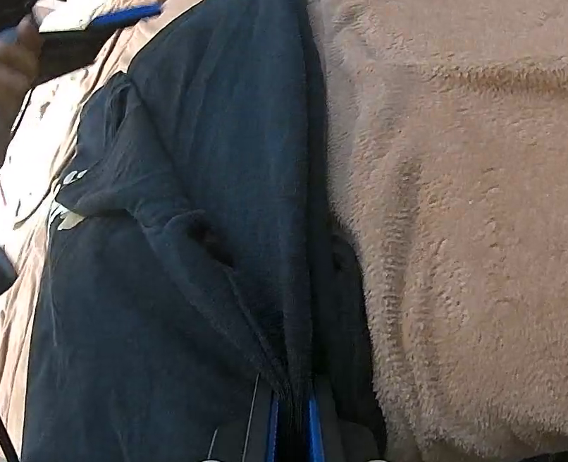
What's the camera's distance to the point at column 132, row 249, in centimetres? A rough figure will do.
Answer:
About 19 centimetres.
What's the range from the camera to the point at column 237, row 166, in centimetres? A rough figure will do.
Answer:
About 17 centimetres.
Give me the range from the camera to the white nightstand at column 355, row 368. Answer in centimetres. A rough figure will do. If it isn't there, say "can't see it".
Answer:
can't see it
